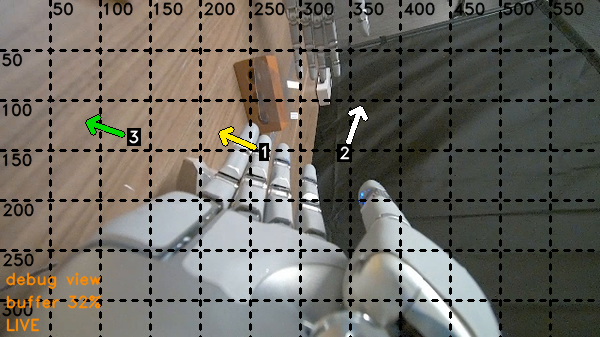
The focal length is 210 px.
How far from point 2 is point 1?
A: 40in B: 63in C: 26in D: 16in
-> C
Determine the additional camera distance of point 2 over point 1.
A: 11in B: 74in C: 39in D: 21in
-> D
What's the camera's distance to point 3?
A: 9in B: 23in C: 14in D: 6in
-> D
